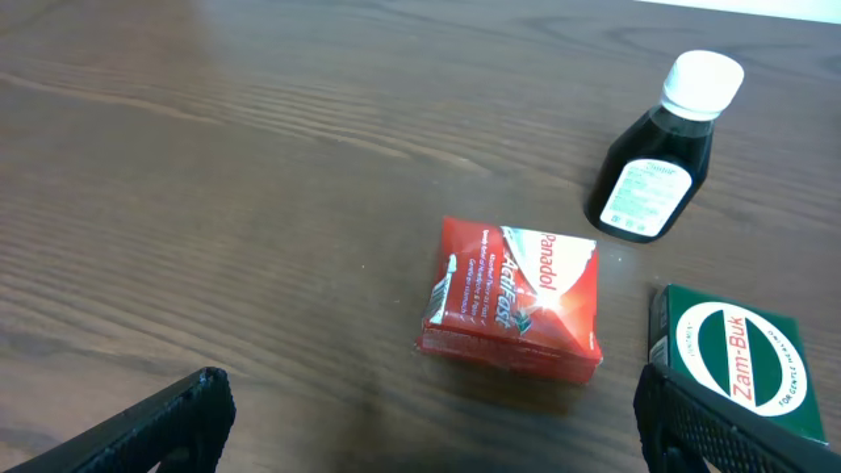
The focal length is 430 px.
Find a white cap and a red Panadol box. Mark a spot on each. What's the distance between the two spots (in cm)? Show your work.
White cap: at (702, 84), depth ~ 19.7 cm
Red Panadol box: at (515, 304), depth ~ 20.4 cm
Difference in the image plane ~ 13.4 cm
Depth difference = 20.4 - 19.7 = 0.7 cm
Total distance = sqrt(difference in the image plane**2 + depth difference**2) = sqrt(13.4**2 + 0.7**2) = 13.4 cm
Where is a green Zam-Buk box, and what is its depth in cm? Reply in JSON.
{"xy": [743, 361], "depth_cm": 19.5}
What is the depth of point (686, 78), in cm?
19.9
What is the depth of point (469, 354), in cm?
21.3
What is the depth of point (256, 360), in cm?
21.9
